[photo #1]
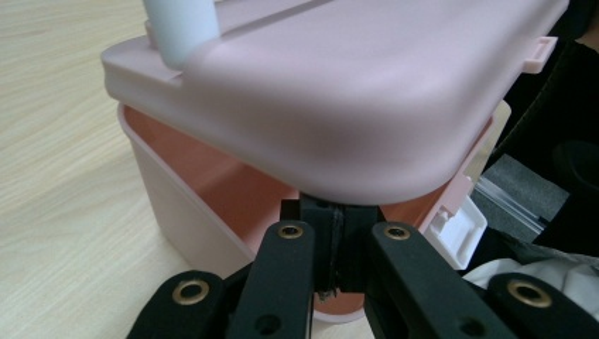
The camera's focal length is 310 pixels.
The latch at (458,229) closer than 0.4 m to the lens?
Yes.
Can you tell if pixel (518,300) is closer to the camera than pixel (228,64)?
Yes.
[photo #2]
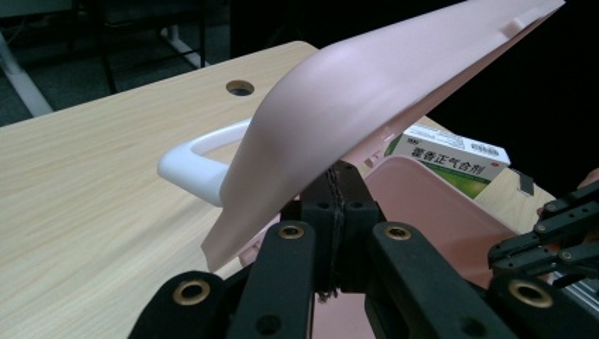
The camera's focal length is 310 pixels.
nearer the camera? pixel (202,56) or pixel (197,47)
pixel (202,56)
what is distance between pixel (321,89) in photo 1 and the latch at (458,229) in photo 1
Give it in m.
0.152
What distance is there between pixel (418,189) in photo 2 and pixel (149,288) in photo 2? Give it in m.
0.280
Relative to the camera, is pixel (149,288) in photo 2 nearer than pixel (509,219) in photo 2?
Yes.
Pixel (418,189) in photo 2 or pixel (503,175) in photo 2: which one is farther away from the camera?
pixel (503,175) in photo 2
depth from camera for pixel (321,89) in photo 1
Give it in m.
0.072
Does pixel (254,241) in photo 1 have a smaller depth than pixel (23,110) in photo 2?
Yes.
